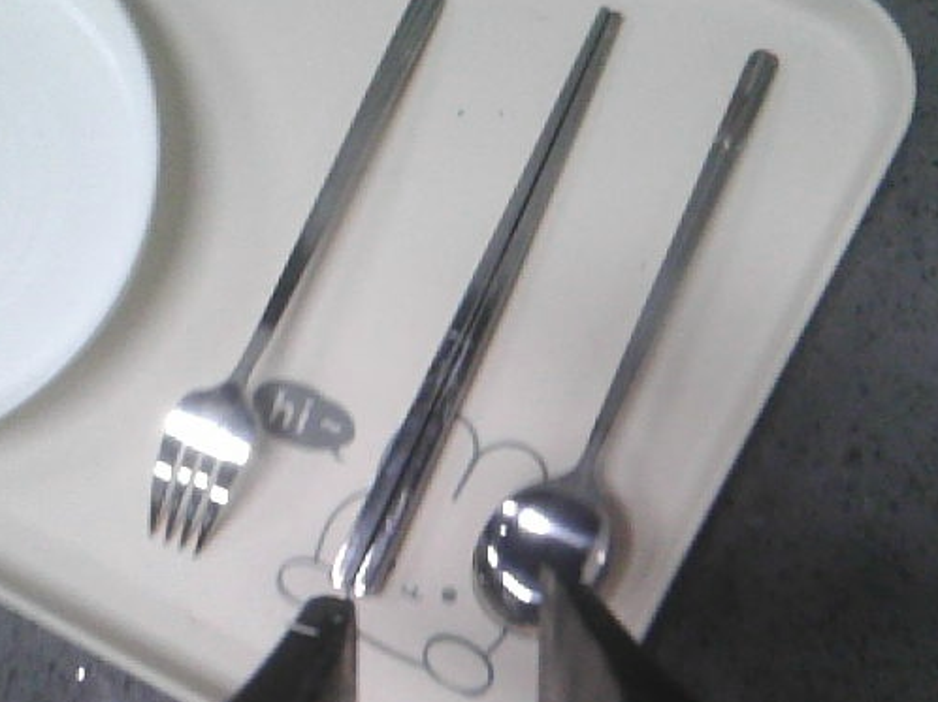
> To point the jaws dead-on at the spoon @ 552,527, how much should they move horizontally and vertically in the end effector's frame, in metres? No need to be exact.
0.03 meters right, then 0.05 meters down
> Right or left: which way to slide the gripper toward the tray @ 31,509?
left
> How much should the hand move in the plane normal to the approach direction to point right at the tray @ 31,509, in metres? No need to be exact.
0.12 meters left, then 0.05 meters down
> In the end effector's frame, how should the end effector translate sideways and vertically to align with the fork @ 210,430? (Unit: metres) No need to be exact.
0.07 meters left, then 0.03 meters down
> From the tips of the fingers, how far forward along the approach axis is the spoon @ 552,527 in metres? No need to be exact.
roughly 0.13 meters
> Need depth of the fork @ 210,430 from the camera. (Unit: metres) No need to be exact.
roughly 0.26 meters
